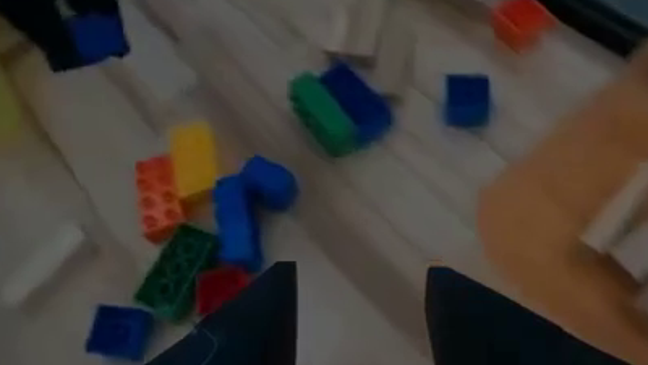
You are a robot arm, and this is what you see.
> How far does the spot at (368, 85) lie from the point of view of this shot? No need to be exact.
0.43 m
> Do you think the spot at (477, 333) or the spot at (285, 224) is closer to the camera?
the spot at (477, 333)
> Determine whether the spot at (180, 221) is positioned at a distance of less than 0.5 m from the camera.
yep
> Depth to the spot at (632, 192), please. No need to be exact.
0.33 m
